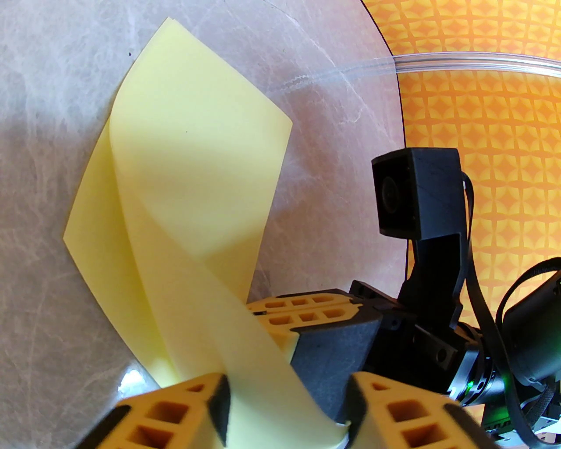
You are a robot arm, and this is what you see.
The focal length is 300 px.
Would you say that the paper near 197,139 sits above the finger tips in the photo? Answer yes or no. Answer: yes
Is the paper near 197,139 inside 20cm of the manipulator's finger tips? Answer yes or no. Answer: yes
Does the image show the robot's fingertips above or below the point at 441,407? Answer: above
